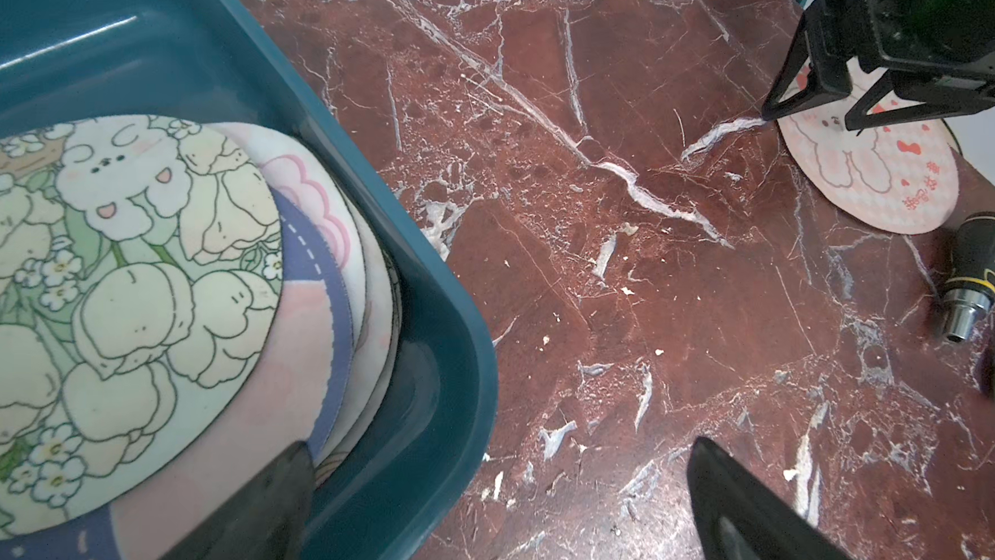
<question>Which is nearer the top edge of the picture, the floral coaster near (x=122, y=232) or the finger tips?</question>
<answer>The floral coaster near (x=122, y=232) is nearer the top of the picture than the finger tips.</answer>
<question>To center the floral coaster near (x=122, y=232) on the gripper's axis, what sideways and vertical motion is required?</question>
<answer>180mm to the left and 9mm up should do it.</answer>
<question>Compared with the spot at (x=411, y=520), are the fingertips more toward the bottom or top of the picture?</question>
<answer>The fingertips are closer to the top edge than the spot at (x=411, y=520).</answer>
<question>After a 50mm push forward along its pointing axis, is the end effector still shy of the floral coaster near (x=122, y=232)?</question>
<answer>yes</answer>
